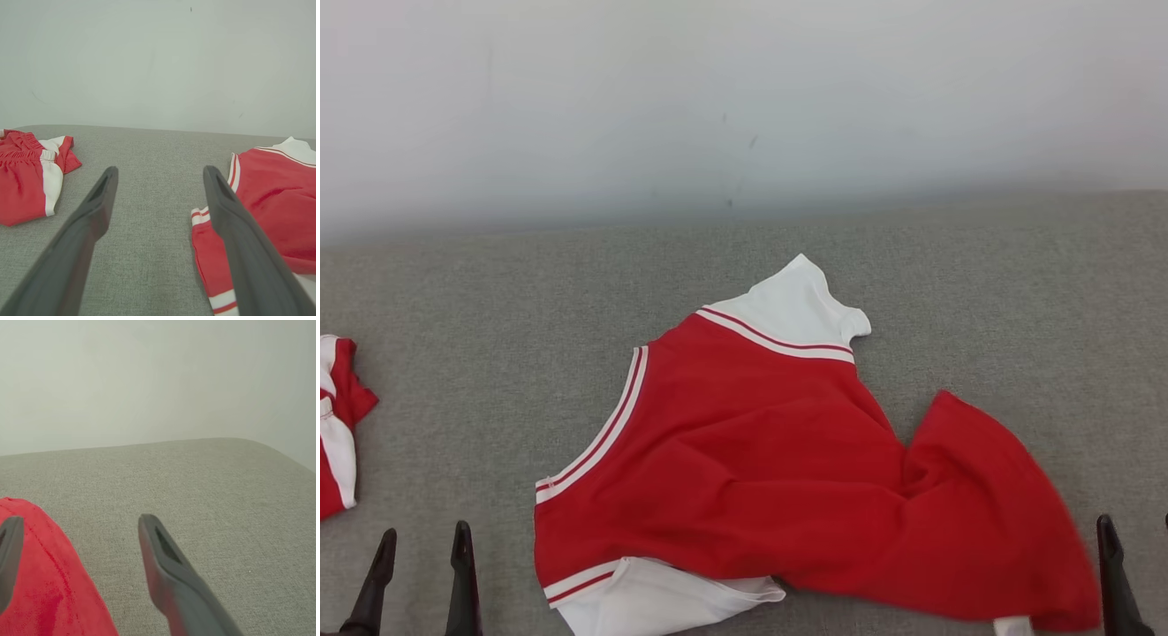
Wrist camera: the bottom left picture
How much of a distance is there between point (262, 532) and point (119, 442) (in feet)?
1.400

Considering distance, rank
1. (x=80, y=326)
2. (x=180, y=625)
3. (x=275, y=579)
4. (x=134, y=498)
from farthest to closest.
(x=80, y=326) → (x=134, y=498) → (x=275, y=579) → (x=180, y=625)

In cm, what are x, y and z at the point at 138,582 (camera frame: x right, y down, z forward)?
(-1.4, 8.1, 22.7)

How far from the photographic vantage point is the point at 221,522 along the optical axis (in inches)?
12.11

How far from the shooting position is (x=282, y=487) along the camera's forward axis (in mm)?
388

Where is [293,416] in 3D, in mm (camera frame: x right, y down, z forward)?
(286, -128, 737)

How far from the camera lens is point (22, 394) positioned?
1.887 feet

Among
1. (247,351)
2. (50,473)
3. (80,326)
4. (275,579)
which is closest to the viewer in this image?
(275,579)

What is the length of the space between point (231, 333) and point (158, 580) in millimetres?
642

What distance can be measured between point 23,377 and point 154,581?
1.933 ft

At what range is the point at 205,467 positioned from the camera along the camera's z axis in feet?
1.404

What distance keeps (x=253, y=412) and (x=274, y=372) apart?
83 millimetres

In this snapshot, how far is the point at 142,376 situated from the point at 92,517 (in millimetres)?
410

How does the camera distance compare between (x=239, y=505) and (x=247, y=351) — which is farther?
(x=247, y=351)

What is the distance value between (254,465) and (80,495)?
245 millimetres

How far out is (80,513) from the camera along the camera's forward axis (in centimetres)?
29.8

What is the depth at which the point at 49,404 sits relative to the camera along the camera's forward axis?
0.597 m

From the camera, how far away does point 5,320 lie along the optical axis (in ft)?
1.720

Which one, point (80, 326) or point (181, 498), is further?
point (80, 326)

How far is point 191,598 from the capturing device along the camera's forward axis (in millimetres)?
76

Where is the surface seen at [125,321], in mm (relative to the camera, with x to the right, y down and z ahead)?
(-62, -286, 582)

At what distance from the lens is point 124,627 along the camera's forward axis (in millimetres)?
193
